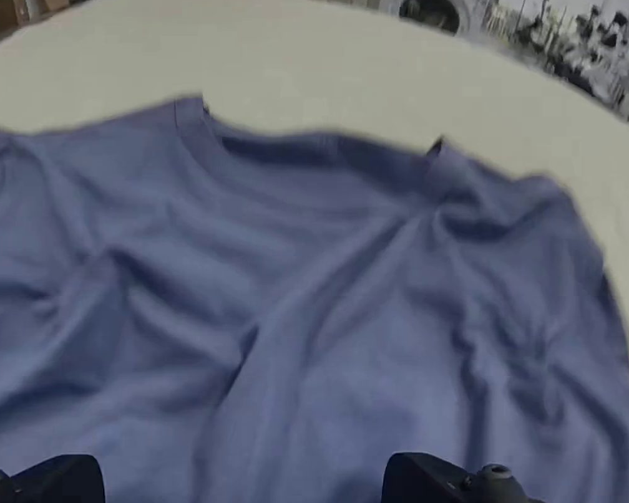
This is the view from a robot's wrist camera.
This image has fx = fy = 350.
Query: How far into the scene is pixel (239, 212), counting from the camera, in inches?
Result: 6.8 inches or so.
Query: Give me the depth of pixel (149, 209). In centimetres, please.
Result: 16.8 centimetres or so.
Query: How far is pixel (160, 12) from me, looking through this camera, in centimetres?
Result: 53.6 centimetres.
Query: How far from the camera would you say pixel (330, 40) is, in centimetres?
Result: Pixel (330, 40) sits about 48.5 centimetres away.
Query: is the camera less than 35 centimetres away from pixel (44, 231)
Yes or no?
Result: yes
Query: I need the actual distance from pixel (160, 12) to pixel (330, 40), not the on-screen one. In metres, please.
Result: Around 0.338 metres.
